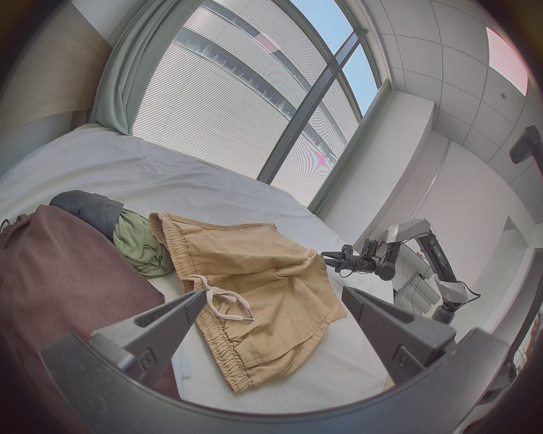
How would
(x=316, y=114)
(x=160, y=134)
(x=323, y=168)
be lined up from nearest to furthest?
(x=160, y=134) → (x=316, y=114) → (x=323, y=168)

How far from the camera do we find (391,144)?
158.4 cm

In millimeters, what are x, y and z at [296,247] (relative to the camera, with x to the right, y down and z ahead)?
(93, 109, 530)

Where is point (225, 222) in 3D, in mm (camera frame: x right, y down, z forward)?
(-144, 14, 445)

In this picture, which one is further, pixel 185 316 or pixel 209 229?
pixel 209 229

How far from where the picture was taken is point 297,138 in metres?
1.405

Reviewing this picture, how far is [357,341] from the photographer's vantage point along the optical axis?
27.2 cm

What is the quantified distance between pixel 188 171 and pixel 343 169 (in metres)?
2.096

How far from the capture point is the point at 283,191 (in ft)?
5.563

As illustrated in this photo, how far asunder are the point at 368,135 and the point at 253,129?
1789 mm

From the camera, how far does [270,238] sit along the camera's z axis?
1.596ft

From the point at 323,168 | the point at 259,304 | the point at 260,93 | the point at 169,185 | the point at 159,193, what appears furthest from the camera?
the point at 323,168

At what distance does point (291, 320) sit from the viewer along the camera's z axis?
0.251 m

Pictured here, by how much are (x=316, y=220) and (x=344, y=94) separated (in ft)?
5.783

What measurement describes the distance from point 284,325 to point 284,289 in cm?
9.1

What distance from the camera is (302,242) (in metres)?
0.656

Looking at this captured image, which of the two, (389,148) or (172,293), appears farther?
(389,148)

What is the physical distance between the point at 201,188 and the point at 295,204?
3.250 ft

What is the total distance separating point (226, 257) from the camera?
23.1 cm

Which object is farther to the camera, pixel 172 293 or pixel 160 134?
pixel 160 134

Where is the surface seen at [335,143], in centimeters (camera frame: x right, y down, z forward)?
(92.0, -105.4, 185.5)

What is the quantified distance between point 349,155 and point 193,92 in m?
2.038

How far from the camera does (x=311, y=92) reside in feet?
4.046
